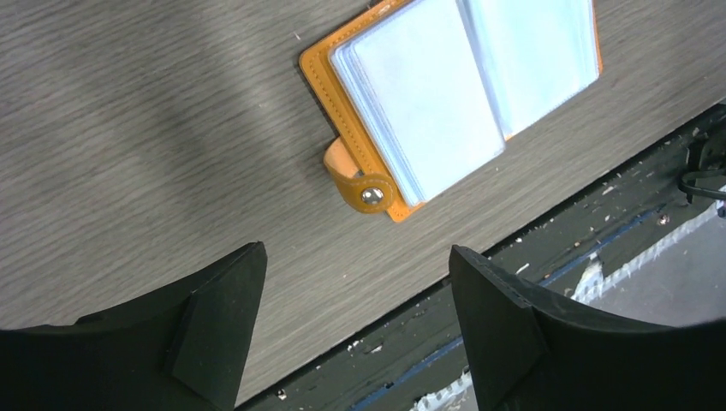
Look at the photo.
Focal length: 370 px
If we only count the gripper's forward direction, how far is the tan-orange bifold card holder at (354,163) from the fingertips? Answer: Approx. 0.055m.
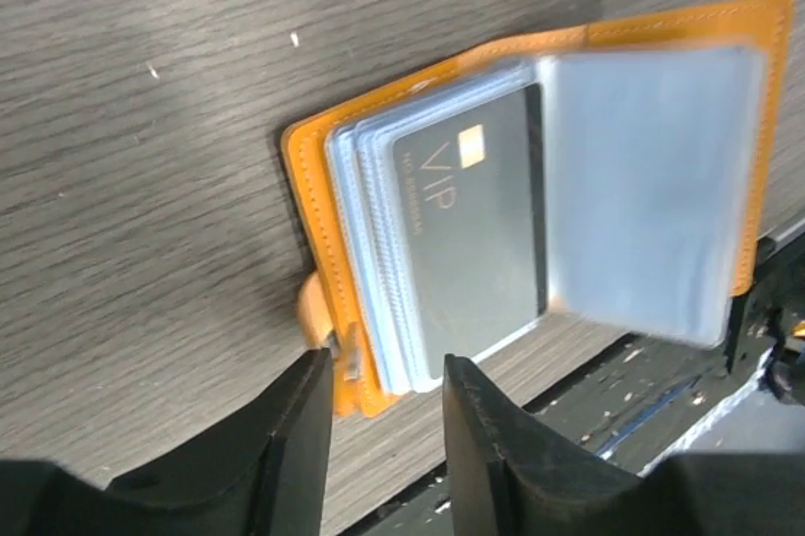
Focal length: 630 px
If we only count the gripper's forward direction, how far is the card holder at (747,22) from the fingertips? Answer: Approx. 0.082m.
